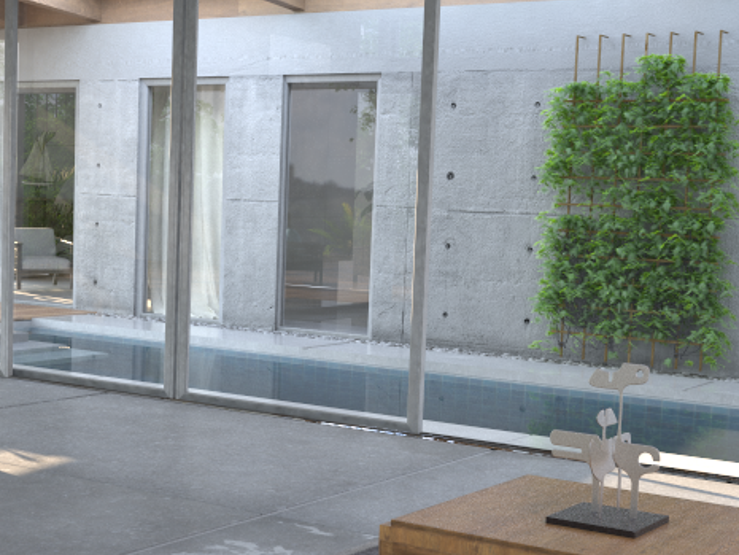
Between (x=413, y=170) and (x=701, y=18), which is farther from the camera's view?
(x=701, y=18)

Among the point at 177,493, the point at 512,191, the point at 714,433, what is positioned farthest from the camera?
the point at 512,191

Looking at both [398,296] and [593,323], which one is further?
[593,323]

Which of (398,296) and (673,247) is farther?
(673,247)

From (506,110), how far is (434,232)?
4.18 ft

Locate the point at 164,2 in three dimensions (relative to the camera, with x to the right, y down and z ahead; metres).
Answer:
(-1.32, -1.77, 9.09)

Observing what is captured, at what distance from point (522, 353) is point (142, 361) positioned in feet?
13.8

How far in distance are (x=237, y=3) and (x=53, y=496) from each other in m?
3.80

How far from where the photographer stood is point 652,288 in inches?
454

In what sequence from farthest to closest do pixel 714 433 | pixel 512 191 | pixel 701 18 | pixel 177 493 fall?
pixel 512 191 > pixel 701 18 > pixel 714 433 > pixel 177 493

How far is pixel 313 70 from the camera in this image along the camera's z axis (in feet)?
27.9

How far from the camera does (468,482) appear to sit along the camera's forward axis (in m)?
6.86

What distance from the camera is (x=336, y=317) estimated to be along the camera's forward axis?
8.46m

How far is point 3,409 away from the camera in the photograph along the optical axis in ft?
27.7

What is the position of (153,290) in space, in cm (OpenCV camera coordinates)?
(-142, 8, 922)

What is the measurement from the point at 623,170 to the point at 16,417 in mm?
5739

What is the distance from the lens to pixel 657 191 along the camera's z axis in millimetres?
11555

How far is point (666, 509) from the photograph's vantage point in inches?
189

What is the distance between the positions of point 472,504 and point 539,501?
255 millimetres

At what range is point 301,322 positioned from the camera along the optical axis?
8602 mm

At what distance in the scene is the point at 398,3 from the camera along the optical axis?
818 cm

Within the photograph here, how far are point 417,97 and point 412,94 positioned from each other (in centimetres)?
4

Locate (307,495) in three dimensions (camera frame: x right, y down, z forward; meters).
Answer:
(-0.28, 0.99, 6.40)
